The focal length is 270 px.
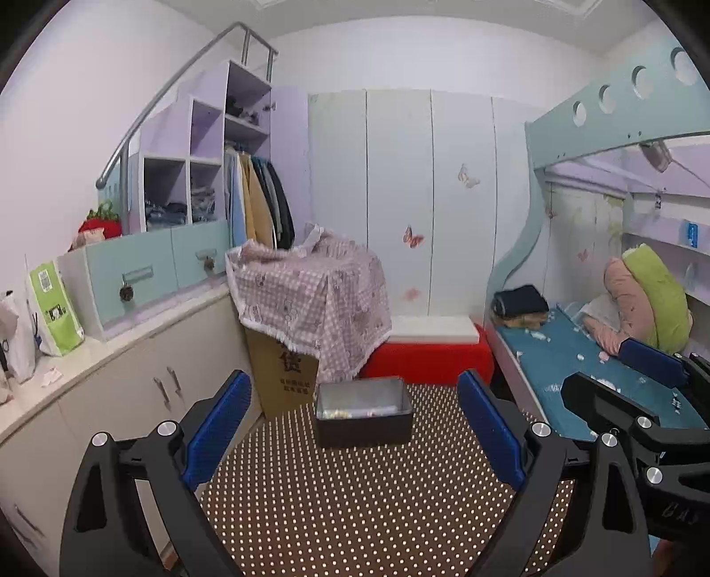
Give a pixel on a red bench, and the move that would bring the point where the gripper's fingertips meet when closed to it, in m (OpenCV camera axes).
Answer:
(426, 360), offset (0.385, 0.305, 1.315)

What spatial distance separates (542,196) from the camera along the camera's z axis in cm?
133.3

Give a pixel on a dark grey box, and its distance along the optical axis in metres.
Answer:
(363, 417), 0.359 metres

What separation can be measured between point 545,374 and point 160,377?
1439 mm

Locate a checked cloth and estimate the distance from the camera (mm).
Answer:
(311, 293), 986 mm

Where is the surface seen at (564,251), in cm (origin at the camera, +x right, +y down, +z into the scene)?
(137.7, -30.8, 141.6)

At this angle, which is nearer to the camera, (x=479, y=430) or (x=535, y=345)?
(x=479, y=430)

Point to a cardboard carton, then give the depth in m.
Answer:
[284,369], 1.180 m

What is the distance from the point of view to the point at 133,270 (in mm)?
672

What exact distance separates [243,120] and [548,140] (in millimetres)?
1654

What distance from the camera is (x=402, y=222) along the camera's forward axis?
63.04 inches

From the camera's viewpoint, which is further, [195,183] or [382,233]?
[382,233]

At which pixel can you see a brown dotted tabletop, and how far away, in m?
(355,502), 0.283 m

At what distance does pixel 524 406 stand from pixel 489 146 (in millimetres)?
1439

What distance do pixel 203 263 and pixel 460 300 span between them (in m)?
1.476

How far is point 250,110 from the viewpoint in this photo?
50.10 inches

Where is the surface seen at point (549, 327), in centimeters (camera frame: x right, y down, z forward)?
(111.4, 17.1, 129.5)

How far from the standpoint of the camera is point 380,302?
1.532 metres

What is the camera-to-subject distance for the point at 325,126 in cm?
148.0

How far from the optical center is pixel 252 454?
1.179ft

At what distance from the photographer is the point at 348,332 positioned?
3.718 feet

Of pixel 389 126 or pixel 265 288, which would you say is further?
pixel 389 126
